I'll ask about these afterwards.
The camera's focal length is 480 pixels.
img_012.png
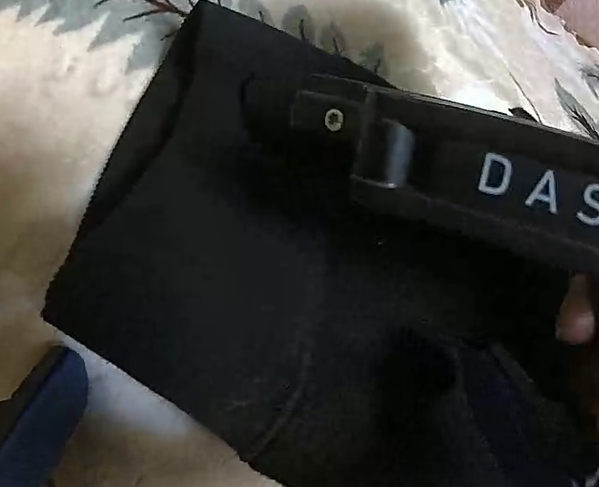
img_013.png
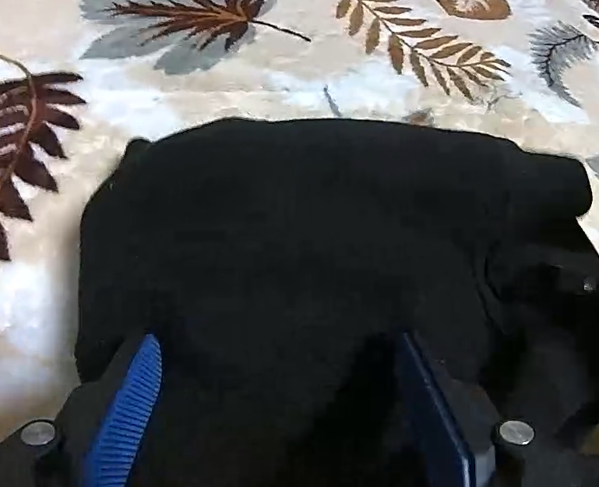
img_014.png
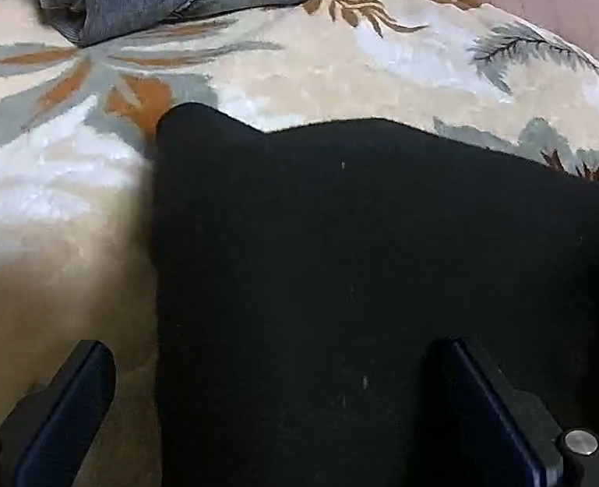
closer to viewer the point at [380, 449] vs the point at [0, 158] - The point at [380, 449]
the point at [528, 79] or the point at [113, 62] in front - The point at [113, 62]
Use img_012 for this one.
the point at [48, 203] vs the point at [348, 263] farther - The point at [348, 263]
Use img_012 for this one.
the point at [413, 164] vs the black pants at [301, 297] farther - The black pants at [301, 297]
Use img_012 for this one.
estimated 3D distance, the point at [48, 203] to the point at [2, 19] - 2.7 inches
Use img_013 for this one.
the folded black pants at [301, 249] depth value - 5.7 inches
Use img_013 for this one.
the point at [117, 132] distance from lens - 8.5 inches
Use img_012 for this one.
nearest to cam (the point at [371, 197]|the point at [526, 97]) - The point at [371, 197]
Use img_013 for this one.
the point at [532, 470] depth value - 2.5 inches
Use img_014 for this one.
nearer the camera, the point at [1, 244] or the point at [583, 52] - The point at [1, 244]
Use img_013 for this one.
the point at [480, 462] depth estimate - 2.8 inches
